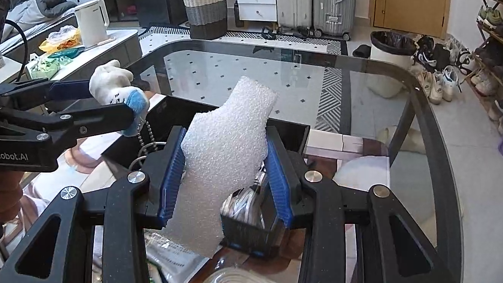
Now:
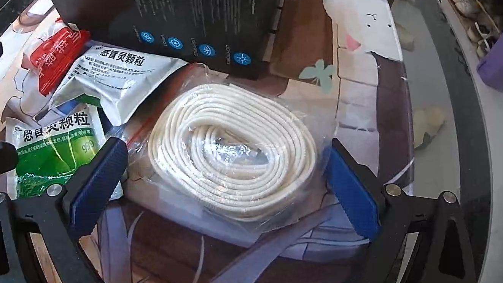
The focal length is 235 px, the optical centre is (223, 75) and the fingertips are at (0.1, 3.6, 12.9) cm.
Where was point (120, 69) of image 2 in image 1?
[173, 245]
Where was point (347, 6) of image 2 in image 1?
[351, 184]
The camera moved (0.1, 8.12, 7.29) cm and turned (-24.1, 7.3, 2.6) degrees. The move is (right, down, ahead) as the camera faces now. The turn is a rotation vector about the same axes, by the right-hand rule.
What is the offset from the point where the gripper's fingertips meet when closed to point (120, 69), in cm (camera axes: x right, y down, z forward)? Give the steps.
In image 1: (173, 245)
Lens distortion: too large to triangulate
Depth ≈ 13.8 cm
Right of the camera ≈ -6.5 cm
Down from the camera ≈ -0.4 cm
From the fingertips = (right, down, depth) − fingertips = (-6.5, -0.4, 13.8) − (0.1, 3.6, 12.9) = (-6.6, -4.0, 0.9) cm
Between the fingers? no
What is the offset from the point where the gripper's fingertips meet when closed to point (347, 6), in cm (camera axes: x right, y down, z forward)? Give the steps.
In image 1: (351, 184)
Lens distortion: too large to triangulate
Depth ≈ 19.0 cm
Right of the camera ≈ 11.6 cm
Down from the camera ≈ -6.5 cm
From the fingertips = (right, down, depth) − fingertips = (11.6, -6.5, 19.0) − (0.1, 3.6, 12.9) = (11.5, -10.1, 6.1) cm
Between the fingers? no
